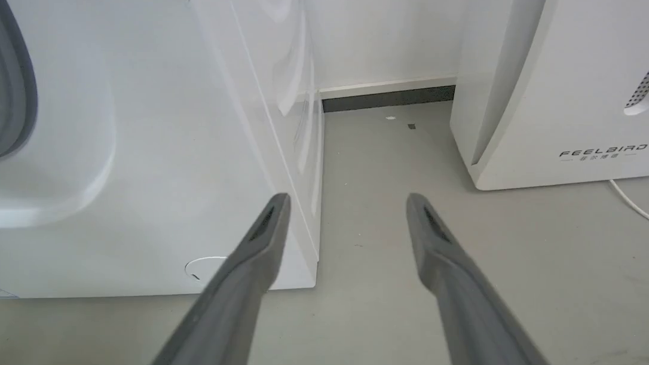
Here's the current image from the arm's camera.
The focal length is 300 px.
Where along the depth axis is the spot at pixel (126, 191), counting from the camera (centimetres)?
28.9 centimetres
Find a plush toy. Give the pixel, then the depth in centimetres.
No plush toy in view, so I can't say.
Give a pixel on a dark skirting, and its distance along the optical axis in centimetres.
(389, 99), 80.8 centimetres
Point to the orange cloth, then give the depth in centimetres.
No orange cloth in view, so I can't say.
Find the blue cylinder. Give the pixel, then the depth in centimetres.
This photo doesn't show any blue cylinder.
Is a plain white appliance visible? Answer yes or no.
yes
